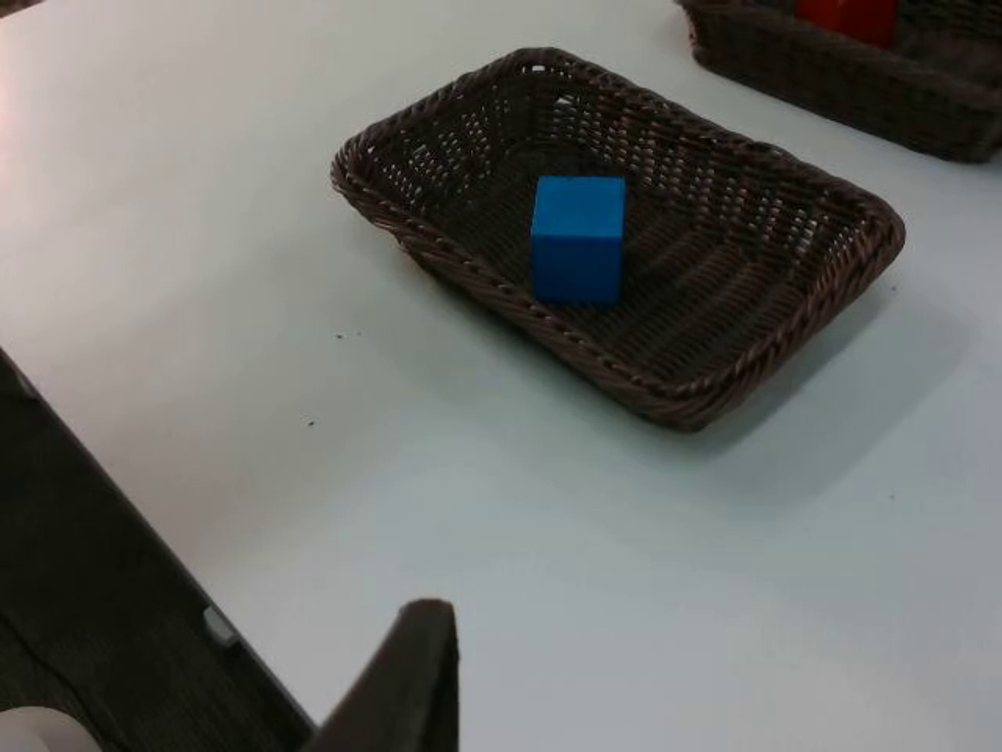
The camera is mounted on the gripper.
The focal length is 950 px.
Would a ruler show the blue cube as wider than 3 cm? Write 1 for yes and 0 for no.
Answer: 1
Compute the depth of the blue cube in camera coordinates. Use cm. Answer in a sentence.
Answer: The camera's distance to the blue cube comes out to 51.2 cm.
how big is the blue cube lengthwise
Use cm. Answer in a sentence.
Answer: The actual length of the blue cube is close to 7.1 cm.
